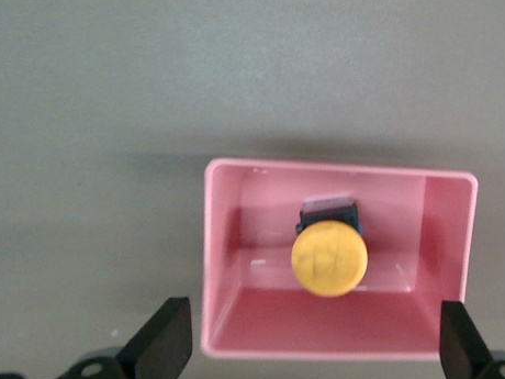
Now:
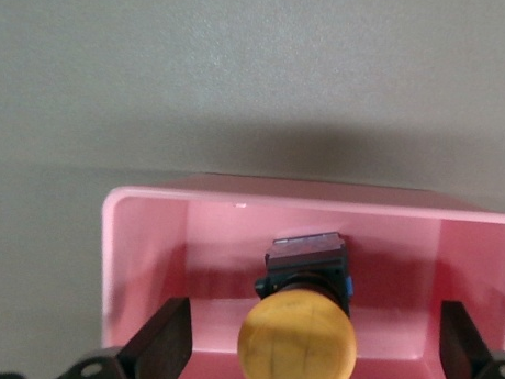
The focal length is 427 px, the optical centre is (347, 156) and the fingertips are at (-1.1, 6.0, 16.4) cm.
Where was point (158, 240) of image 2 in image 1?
[228, 203]
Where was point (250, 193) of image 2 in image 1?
[291, 160]
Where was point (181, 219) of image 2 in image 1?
[239, 190]
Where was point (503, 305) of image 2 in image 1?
[462, 240]
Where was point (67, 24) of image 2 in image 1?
[155, 52]
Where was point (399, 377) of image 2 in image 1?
[399, 303]
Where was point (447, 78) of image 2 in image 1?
[426, 83]
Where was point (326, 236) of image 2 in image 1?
[342, 199]
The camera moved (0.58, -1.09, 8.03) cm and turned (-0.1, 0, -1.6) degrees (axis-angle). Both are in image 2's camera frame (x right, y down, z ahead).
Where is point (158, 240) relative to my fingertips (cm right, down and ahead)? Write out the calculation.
In image 1: (228, 203)
Lens distortion: small
With the camera's turn undone = (228, 203) rotated by (0.1, 0, 1.6) degrees = (227, 199)
Disparity in x = 227 - 158 = 69 px
Pixels from centre = 227 - 347 = -120 px
Depth = (focal length · move right - pixels from centre · move ahead) / disparity = (427 · 0.58 - (-120) · 8.03) / 69 = (247.66 - (-963.6)) / 69 = 1211.26 / 69 = 17.6 cm
Right of the camera = (x - centre x) · depth / focal length = (158 - 347) · 17.6 / 427 = -7.8 cm
Down from the camera = (y - centre y) · depth / focal length = (240 - 156) · 17.6 / 427 = 3.5 cm
Offset = (right, down, depth) - fingertips = (-7.8, 3.5, 17.6) - (-1.1, 6.0, 16.4) = (-6.7, -2.5, 1.2) cm
Would the fingertips close on that exact spot? no
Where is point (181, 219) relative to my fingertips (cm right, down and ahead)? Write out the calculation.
In image 1: (239, 190)
Lens distortion: small
With the camera's turn undone = (239, 190) rotated by (0.1, 0, 1.6) degrees = (238, 186)
Disparity in x = 238 - 181 = 57 px
Pixels from centre = 238 - 347 = -109 px
Depth = (focal length · move right - pixels from centre · move ahead) / disparity = (427 · 0.58 - (-109) · 8.03) / 57 = (247.66 - (-875.27)) / 57 = 1122.93 / 57 = 19.7 cm
Right of the camera = (x - centre x) · depth / focal length = (181 - 347) · 19.7 / 427 = -7.7 cm
Down from the camera = (y - centre y) · depth / focal length = (219 - 156) · 19.7 / 427 = 2.9 cm
Offset = (right, down, depth) - fingertips = (-7.7, 2.9, 19.7) - (-1.1, 6.0, 16.4) = (-6.6, -3.1, 3.3) cm
Would the fingertips close on that exact spot? no
